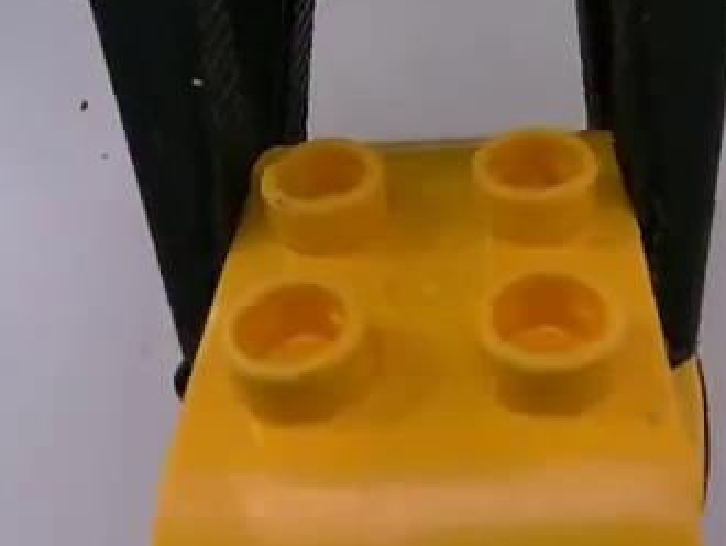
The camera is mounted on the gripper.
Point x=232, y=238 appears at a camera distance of 8 centimeters.
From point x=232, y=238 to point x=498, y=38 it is 16 centimeters.
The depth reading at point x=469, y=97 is 20 centimeters.
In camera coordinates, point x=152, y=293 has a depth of 16 centimeters.
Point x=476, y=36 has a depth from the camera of 22 centimeters.
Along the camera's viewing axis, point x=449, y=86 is 21 centimeters out.
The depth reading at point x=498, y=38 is 22 centimeters.
